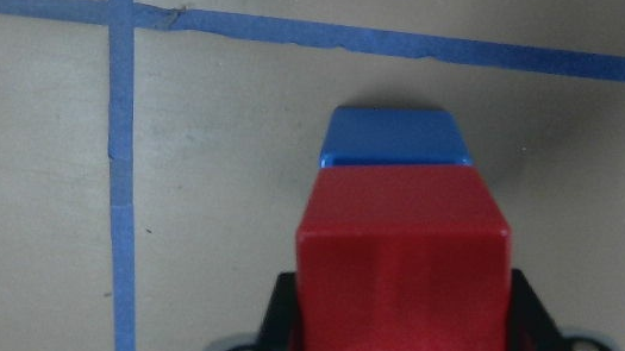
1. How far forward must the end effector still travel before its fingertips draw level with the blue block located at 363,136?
The blue block located at 363,136: 3.8 cm.
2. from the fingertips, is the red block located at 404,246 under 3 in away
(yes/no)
yes
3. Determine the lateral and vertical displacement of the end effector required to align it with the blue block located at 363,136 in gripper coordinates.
Shift 1.0 cm to the left and 4.2 cm up.
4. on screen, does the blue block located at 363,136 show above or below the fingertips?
In the picture, the blue block located at 363,136 is above the fingertips.
